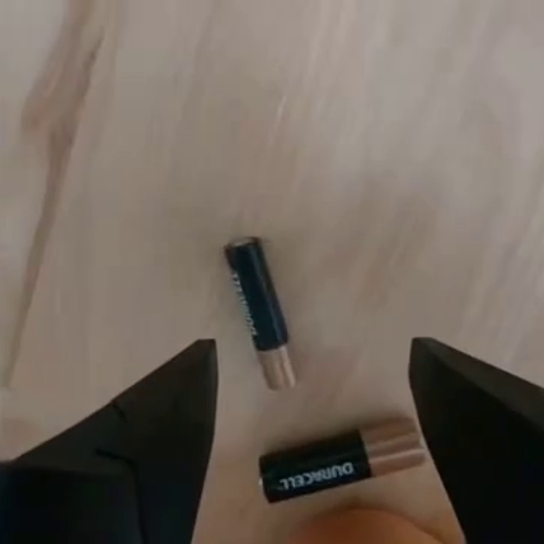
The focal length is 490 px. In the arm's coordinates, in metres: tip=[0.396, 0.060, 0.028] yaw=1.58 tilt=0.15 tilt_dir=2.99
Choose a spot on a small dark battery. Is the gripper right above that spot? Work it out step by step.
Small dark battery: pixel (242, 251)
Where the gripper would land: (301, 314)
Gap right in the image ≈ -0.017 m
Gap up in the image ≈ 0.019 m
Image right, in the arm's axes = (cos(yaw), sin(yaw)) = (cos(1.58), sin(1.58)) = (-0.009, 1.000)
Image up, in the arm's axes = (-sin(yaw), cos(yaw)) = (-1.000, -0.009)
Move = gap right × image right + gap up × image up = -0.017 × (-0.009, 1.000) + 0.019 × (-1.000, -0.009) = (-0.019, -0.017) m
Goal = tip + move = (0.396, 0.060) + (-0.019, -0.017) = (0.377, 0.043) m
Length of the move = √((-0.019)² + (-0.017)²) = 0.025 m
Lined up (within 0.02 m)? 0.025 ≥ 0.02, so no
